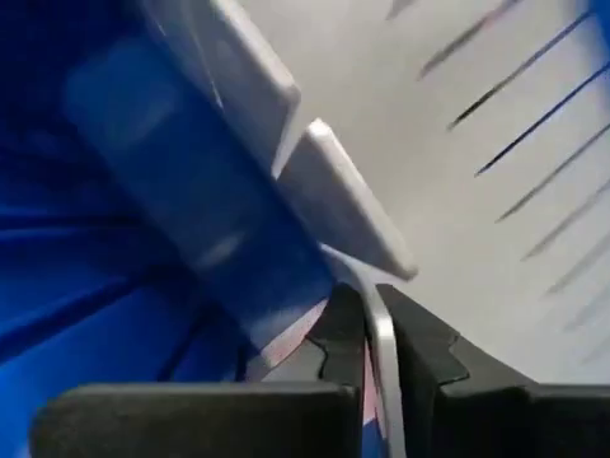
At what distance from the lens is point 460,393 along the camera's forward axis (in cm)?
5.2

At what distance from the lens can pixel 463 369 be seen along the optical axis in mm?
60

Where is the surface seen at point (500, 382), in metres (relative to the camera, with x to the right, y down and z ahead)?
(0.027, 0.021, 0.055)

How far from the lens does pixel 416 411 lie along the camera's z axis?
67 mm

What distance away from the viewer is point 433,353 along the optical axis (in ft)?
0.215

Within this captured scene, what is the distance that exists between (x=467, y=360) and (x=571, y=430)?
0.029 meters

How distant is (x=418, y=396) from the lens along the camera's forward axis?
0.065 m

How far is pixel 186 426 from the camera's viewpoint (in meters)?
0.035

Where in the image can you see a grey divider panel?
(350,216)

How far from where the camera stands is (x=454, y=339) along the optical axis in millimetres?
70

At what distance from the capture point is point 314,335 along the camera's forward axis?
0.074m

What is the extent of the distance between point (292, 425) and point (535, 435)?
22mm

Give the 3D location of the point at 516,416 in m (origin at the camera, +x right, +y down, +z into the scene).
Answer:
(0.020, 0.018, 0.037)
